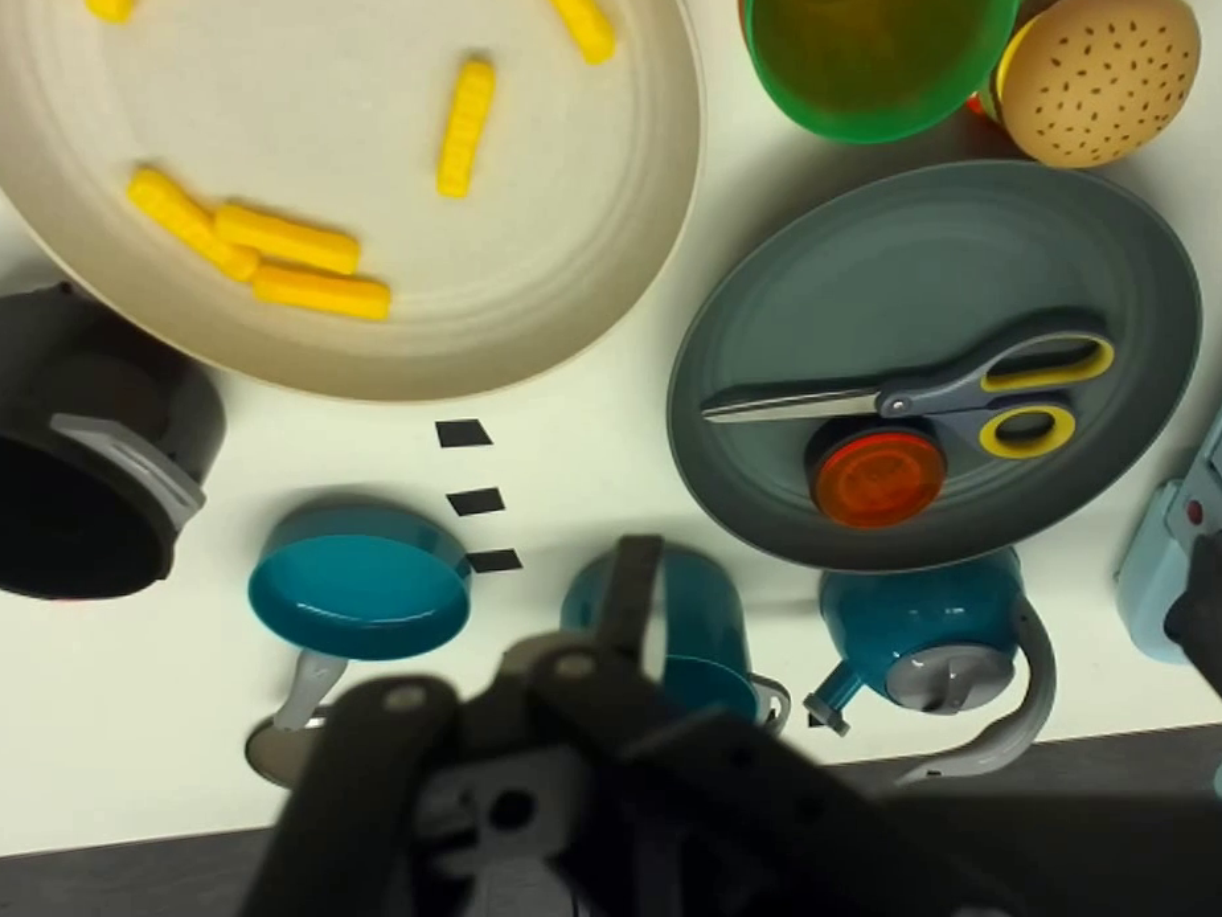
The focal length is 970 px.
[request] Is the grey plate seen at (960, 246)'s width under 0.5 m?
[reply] yes
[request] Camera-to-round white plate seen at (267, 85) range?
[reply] approximately 0.353 m
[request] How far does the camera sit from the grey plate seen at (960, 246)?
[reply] approximately 0.429 m
